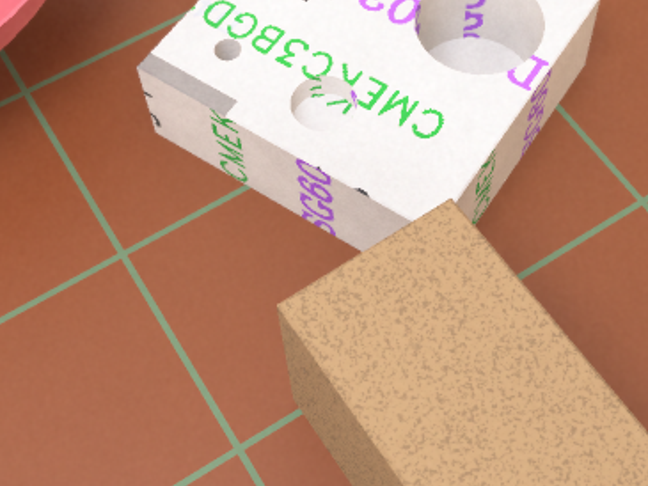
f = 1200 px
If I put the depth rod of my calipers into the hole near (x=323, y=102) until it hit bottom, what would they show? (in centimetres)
0.8
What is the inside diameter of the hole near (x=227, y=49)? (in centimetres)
0.7
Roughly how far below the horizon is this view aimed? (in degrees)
62
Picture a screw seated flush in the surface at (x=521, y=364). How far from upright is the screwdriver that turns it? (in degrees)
0
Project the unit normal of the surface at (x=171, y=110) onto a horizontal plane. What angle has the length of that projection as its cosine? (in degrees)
0
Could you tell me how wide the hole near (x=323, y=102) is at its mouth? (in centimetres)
1.6
